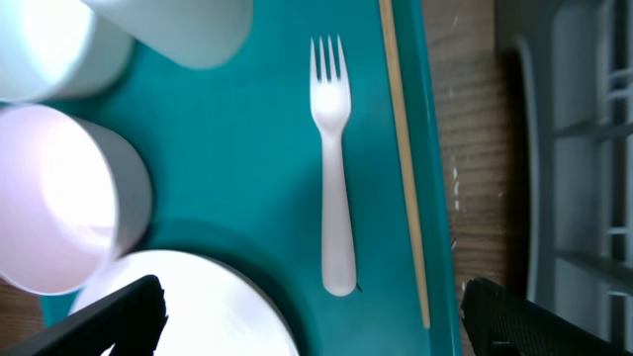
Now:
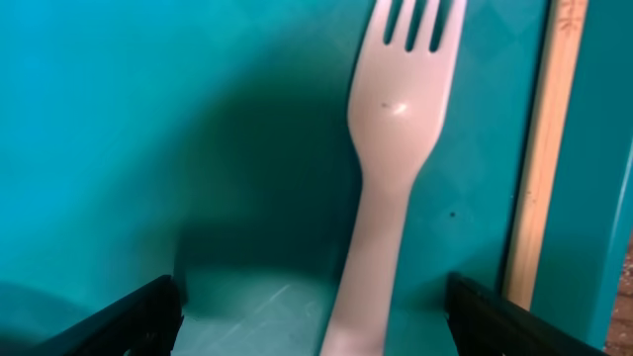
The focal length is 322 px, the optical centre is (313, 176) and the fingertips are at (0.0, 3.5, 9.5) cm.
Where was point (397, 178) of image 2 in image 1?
[334, 135]
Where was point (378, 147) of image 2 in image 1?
[324, 124]
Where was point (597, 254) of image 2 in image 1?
[426, 129]
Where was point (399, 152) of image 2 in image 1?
[333, 123]
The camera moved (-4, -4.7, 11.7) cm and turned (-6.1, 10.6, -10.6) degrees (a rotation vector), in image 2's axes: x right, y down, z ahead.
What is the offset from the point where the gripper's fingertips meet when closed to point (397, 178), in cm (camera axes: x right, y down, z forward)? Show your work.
Same point in image 1: (334, 135)
Lens distortion: small
Without the rotation = (334, 135) rotated by (6.1, -10.6, 10.6) degrees = (285, 99)
Shift in x = 285 - 397 = -112 px
Pixels from centre = 285 - 313 = -28 px
Depth = (focal length * move right - pixels from centre * move ahead) / shift = (322 * (-4) - (-28) * 11.7) / (-112) = (-1288 - (-327.6)) / (-112) = -960.4 / (-112) = 8.6 cm
Right of the camera = (x - centre x) * depth / focal length = (397 - 313) * 8.6 / 322 = 2.2 cm
Down from the camera = (y - centre y) * depth / focal length = (178 - 176) * 8.6 / 322 = 0.1 cm
From the fingertips = (right, down, depth) - fingertips = (2.2, 0.1, 8.6) - (0.0, 3.5, 9.5) = (2.2, -3.4, -0.9) cm
Between the fingers? no
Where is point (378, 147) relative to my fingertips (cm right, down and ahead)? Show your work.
Same point in image 1: (324, 124)
Lens distortion: small
Without the rotation = (324, 124) rotated by (6.1, -10.6, 10.6) degrees = (277, 85)
Shift in x = 277 - 378 = -101 px
Pixels from centre = 277 - 313 = -36 px
Depth = (focal length * move right - pixels from centre * move ahead) / shift = (322 * (-4) - (-36) * 11.7) / (-101) = (-1288 - (-421.2)) / (-101) = -866.8 / (-101) = 8.6 cm
Right of the camera = (x - centre x) * depth / focal length = (378 - 313) * 8.6 / 322 = 1.7 cm
Down from the camera = (y - centre y) * depth / focal length = (147 - 176) * 8.6 / 322 = -0.8 cm
From the fingertips = (right, down, depth) - fingertips = (1.7, -0.8, 8.6) - (0.0, 3.5, 9.5) = (1.7, -4.3, -0.9) cm
Between the fingers? no
